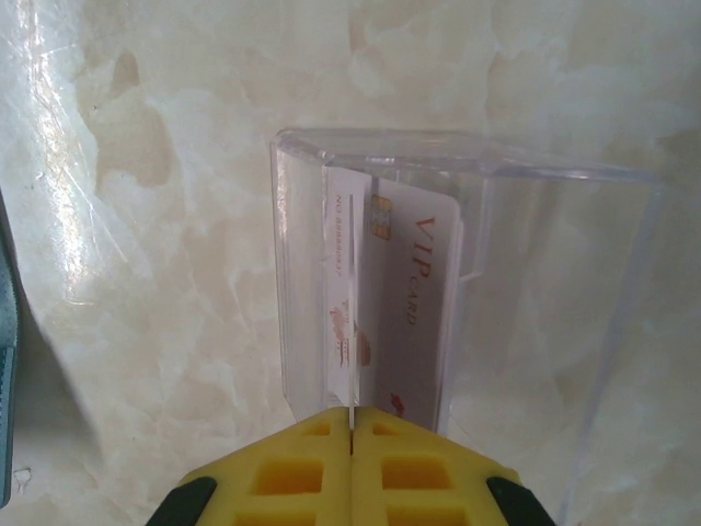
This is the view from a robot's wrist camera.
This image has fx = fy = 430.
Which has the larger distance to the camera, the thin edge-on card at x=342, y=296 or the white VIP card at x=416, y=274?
thin edge-on card
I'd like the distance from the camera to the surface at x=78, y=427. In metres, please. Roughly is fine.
0.18
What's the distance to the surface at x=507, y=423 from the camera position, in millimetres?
187
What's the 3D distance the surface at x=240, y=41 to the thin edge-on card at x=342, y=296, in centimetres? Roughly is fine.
8
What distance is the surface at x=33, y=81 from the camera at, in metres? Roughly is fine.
0.13
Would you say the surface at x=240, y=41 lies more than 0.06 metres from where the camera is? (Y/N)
Y
